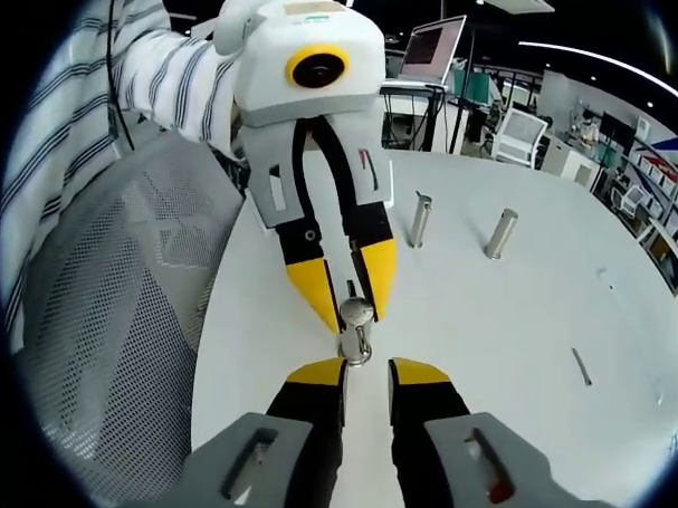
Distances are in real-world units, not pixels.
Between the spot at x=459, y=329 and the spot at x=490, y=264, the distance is 4.4 inches.
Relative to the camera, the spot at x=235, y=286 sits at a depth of 8.9 inches.
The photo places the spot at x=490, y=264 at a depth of 9.6 inches.
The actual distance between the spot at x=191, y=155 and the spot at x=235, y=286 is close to 8.0 inches.
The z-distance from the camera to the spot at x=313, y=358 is 6.8 inches.
